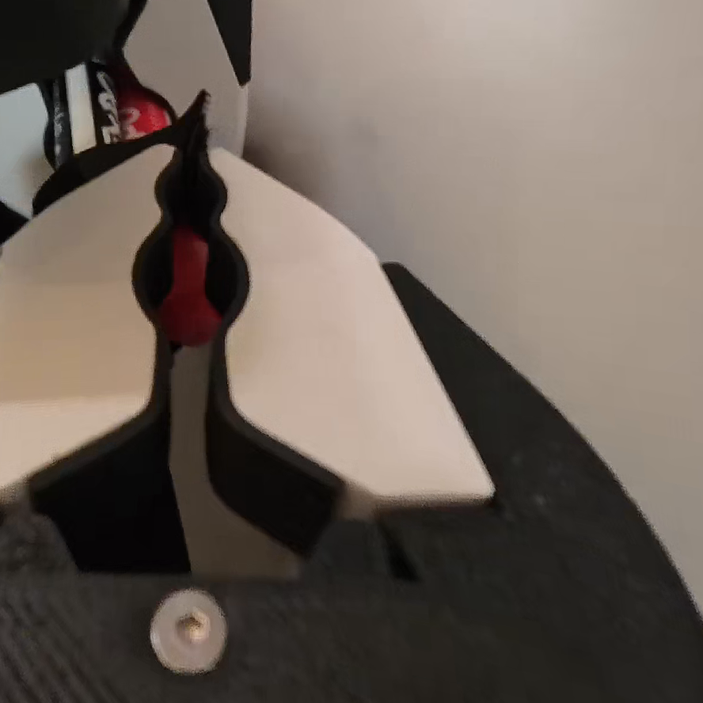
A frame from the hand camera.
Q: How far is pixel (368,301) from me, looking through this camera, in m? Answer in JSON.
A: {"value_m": 0.094}
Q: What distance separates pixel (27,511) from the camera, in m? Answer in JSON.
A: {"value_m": 0.063}
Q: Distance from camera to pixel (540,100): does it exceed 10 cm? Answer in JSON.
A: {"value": true}
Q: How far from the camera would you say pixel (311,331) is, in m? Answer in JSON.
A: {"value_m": 0.088}
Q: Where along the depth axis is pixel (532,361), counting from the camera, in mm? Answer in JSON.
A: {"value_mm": 185}
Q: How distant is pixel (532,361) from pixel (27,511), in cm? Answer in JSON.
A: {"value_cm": 14.4}
